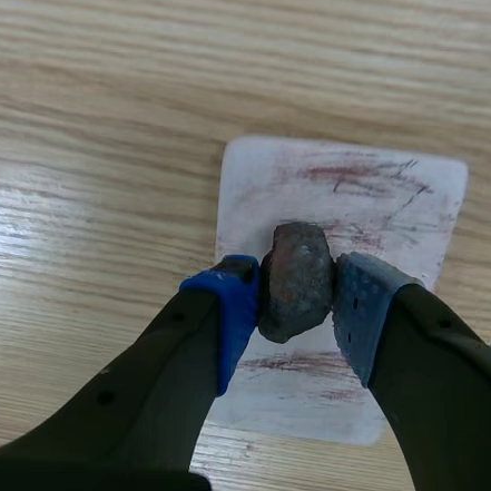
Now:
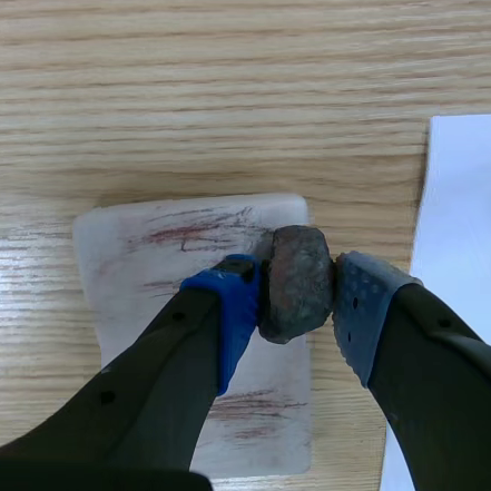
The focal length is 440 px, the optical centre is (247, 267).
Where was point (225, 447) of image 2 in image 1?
[306, 403]
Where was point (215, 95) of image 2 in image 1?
[400, 41]
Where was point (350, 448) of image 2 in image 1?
hidden
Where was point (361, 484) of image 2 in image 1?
hidden
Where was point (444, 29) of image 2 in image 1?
out of view
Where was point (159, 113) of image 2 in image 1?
[339, 49]
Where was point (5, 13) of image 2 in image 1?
out of view
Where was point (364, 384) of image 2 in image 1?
on the gripper
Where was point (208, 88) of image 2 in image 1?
[396, 33]
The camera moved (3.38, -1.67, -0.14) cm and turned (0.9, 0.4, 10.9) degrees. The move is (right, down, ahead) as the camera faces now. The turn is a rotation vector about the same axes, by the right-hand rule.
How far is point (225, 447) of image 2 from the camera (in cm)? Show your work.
Same point in image 1: (306, 403)
Lens distortion: small
With the camera's turn undone = (306, 403) rotated by (-0.9, -0.4, -10.9) degrees = (329, 397)
Disparity in x = 329 − 225 = 104 px
Pixels from centre = 329 − 247 = 82 px
Depth = (focal length × move right − pixels from centre × move ahead) ÷ disparity = (440 × 3.38 − 82 × (-0.14)) ÷ 104 = (1487.2 − (-11.48)) ÷ 104 = 1498.68 ÷ 104 = 14.4 cm
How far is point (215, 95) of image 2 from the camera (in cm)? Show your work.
Same point in image 1: (400, 41)
Lens distortion: small
With the camera's turn undone = (400, 41) rotated by (-0.9, -0.4, -10.9) degrees = (351, 26)
Disparity in x = 351 − 215 = 136 px
Pixels from centre = 351 − 247 = 104 px
Depth = (focal length × move right − pixels from centre × move ahead) ÷ disparity = (440 × 3.38 − 104 × (-0.14)) ÷ 136 = (1487.2 − (-14.56)) ÷ 136 = 1501.76 ÷ 136 = 11.0 cm
